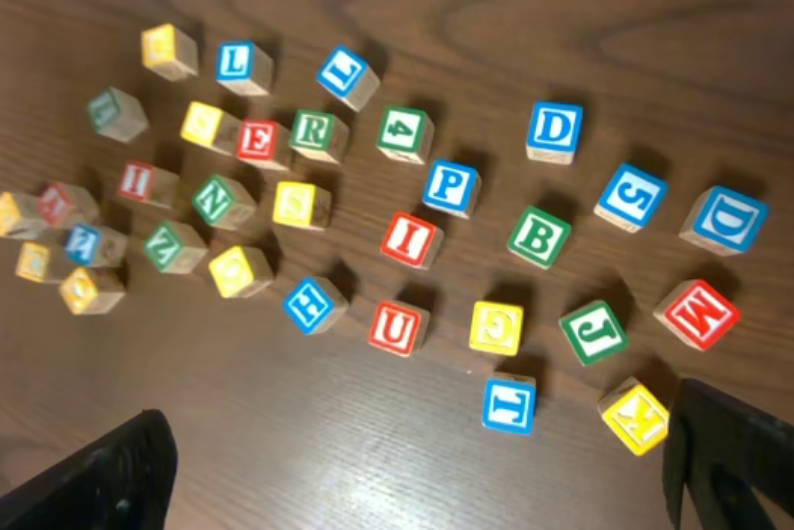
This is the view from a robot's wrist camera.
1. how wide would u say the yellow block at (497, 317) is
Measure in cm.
about 3.0 cm
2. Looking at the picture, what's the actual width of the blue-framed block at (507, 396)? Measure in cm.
about 3.1 cm
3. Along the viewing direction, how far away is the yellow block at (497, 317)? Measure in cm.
about 30.9 cm
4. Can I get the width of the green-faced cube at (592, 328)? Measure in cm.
about 3.0 cm
